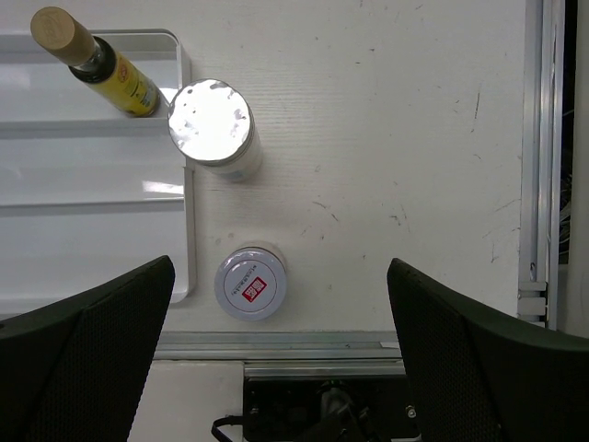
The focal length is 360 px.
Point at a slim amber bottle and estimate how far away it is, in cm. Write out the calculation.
Pixel: (97, 64)
Opposite edges: (80, 79), (109, 45)
Apparent size = sqrt((109 - 80)^2 + (79 - 45)^2) = 45 px
True size ≈ 3.4 cm
Distance = focal length * true size / apparent size = 360 * 3.4 / 45 = 27.2 cm
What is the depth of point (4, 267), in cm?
38.0
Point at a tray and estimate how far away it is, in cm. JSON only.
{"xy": [95, 180], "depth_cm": 38.1}
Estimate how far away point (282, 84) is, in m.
0.391
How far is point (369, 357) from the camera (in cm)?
41.9
